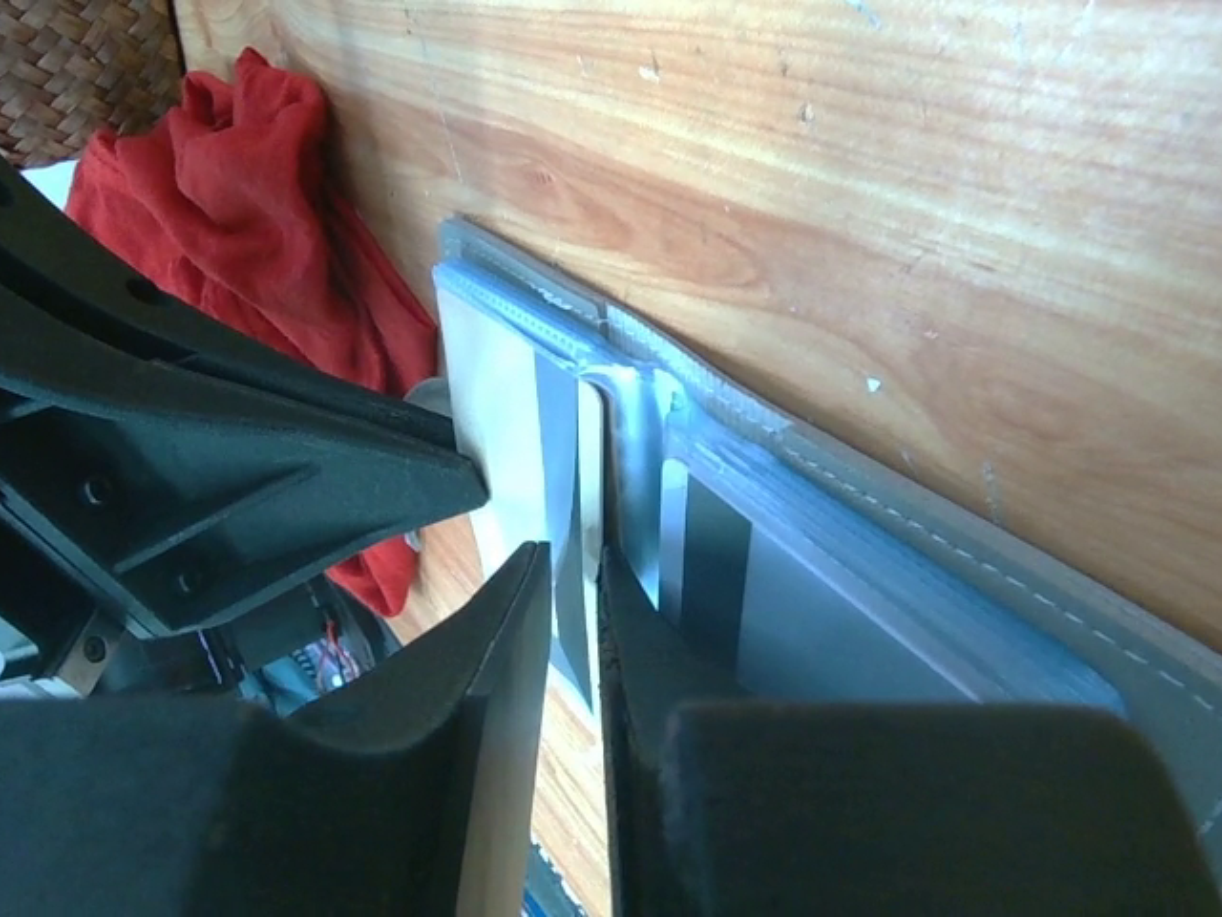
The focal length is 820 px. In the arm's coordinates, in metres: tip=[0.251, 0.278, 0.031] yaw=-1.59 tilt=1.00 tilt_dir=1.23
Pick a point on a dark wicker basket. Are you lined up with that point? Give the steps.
Dark wicker basket: at (65, 65)
Spot straight below the gripper: (578, 557)
Offset right in the image ~ -0.306 m
Offset up in the image ~ 0.047 m
Image right, in the arm's axes = (cos(yaw), sin(yaw)) = (cos(-1.59), sin(-1.59)) = (-0.019, -1.000)
Image up, in the arm's axes = (-sin(yaw), cos(yaw)) = (1.000, -0.019)
Move = offset right * image right + offset up * image up = -0.306 * (-0.019, -1.000) + 0.047 * (1.000, -0.019) = (0.053, 0.305) m
Goal = tip + move = (0.251, 0.278) + (0.053, 0.305) = (0.304, 0.583) m
Length of the move = sqrt(0.053**2 + 0.305**2) = 0.310 m
Lined up (within 0.02 m)? 0.310 >= 0.02, so no
